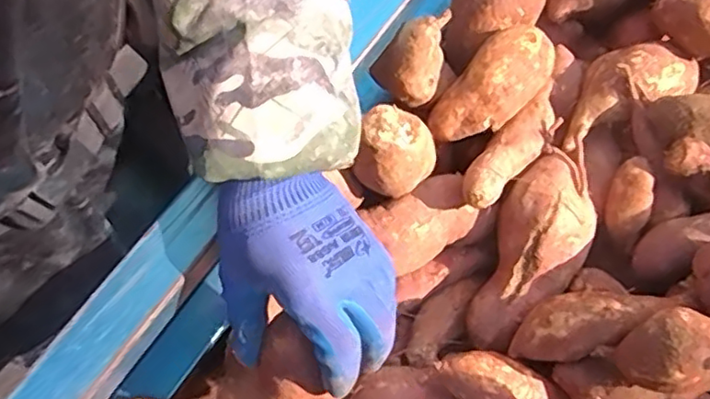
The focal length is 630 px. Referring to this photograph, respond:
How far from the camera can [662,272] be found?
0.518 m

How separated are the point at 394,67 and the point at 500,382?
10.15 inches

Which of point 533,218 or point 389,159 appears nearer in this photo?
point 389,159

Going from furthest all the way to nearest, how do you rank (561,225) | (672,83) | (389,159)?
(672,83)
(561,225)
(389,159)

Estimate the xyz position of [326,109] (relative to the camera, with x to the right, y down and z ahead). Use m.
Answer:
(-0.016, -0.053, 0.363)

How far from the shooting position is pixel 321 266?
0.352 m

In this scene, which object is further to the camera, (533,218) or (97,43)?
(533,218)

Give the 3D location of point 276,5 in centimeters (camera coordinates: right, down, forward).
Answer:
(-4.3, -10.9, 34.7)

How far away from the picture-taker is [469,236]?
561 mm

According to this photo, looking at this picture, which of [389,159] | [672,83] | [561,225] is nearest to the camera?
[389,159]

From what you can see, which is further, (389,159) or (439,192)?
(439,192)

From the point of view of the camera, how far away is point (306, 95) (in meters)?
0.354

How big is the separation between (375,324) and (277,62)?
159mm

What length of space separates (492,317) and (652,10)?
1.126ft

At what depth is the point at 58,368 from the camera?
1.245 feet

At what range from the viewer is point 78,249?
0.423m

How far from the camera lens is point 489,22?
565 mm

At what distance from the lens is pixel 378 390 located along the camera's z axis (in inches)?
19.97

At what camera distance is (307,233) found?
357 millimetres

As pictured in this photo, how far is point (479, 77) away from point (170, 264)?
296 mm

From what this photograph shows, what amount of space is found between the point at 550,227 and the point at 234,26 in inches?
11.65

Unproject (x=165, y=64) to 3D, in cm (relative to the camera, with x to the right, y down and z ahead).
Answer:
(-11.8, -8.5, 39.4)

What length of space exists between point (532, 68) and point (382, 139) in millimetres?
173
